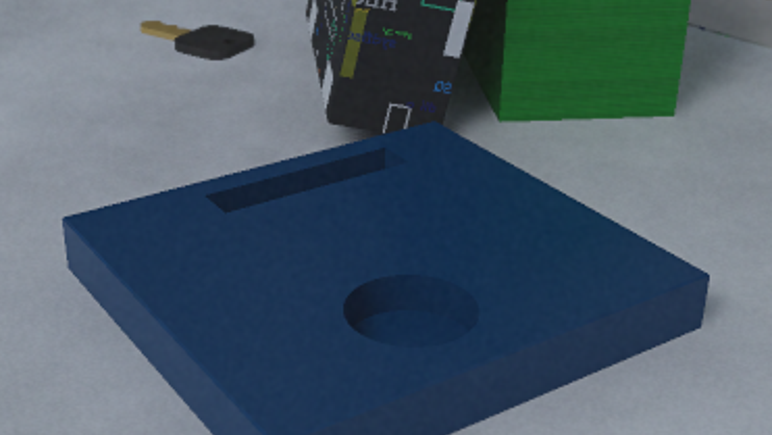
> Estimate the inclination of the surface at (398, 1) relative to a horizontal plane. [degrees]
90 degrees
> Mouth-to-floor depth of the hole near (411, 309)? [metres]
0.008 meters
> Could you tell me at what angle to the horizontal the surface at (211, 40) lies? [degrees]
1 degree
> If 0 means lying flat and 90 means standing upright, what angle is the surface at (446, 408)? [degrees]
90 degrees
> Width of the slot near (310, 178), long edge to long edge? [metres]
0.010 meters
